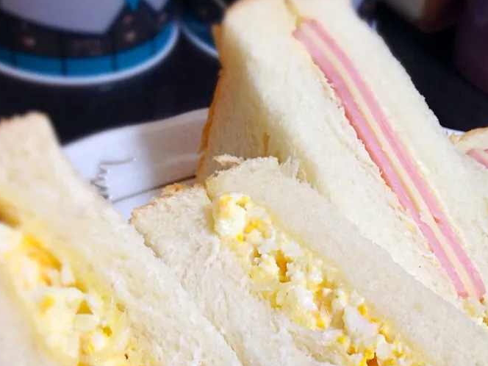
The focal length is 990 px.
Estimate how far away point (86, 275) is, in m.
0.206
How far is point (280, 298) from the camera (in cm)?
21.2
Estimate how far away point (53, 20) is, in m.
0.271
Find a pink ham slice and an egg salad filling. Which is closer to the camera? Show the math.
Pink ham slice: at (390, 156), depth ≈ 24.8 cm
Egg salad filling: at (339, 318), depth ≈ 21.0 cm
Comparison: 21.0 < 24.8
Closer: egg salad filling
